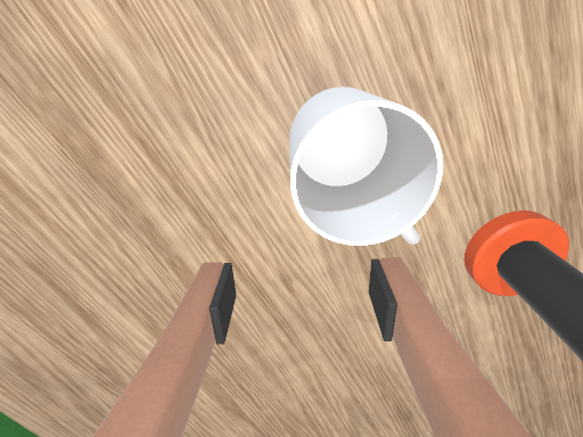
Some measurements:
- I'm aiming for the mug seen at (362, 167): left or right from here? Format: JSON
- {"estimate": "right"}
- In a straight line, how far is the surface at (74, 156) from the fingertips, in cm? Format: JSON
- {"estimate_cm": 27}
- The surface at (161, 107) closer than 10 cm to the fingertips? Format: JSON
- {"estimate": false}
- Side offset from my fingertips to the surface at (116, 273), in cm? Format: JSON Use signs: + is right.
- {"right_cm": -19}
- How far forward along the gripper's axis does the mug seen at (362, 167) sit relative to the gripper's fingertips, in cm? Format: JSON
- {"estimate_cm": 19}
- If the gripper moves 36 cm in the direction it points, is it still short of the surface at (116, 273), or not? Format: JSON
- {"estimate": false}
